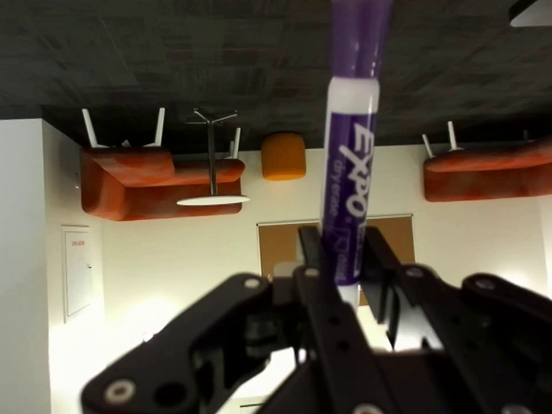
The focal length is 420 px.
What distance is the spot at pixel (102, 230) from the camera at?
4.47 m
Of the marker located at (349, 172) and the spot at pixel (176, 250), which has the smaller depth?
the marker located at (349, 172)
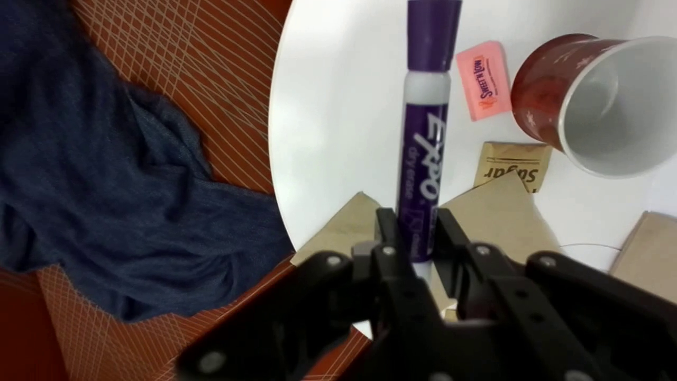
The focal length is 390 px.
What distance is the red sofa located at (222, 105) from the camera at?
0.61 m
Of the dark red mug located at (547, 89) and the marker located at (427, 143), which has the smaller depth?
the marker
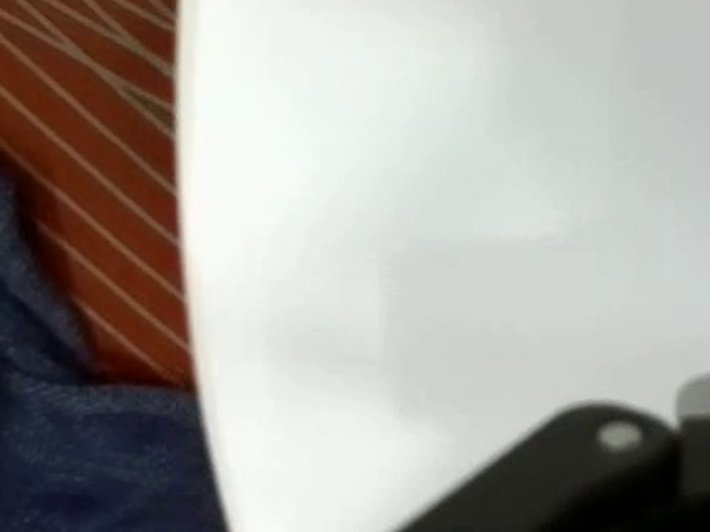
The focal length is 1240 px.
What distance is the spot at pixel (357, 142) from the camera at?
0.18 m
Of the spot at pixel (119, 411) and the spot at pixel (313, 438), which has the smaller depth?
the spot at pixel (313, 438)
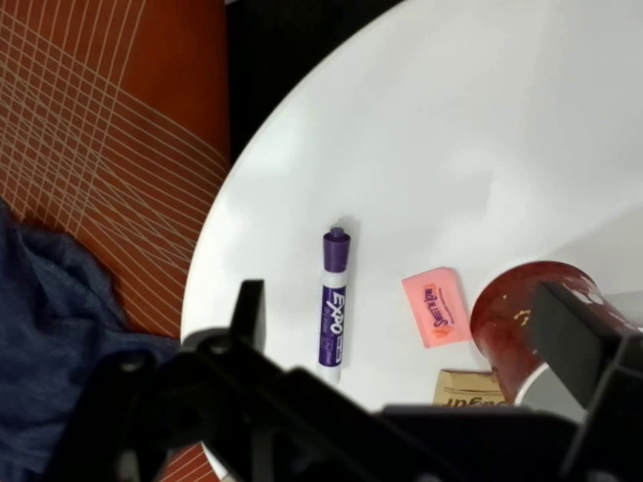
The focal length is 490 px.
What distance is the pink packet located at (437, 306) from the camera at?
0.35 m
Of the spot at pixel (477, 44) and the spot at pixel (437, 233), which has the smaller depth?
the spot at pixel (477, 44)
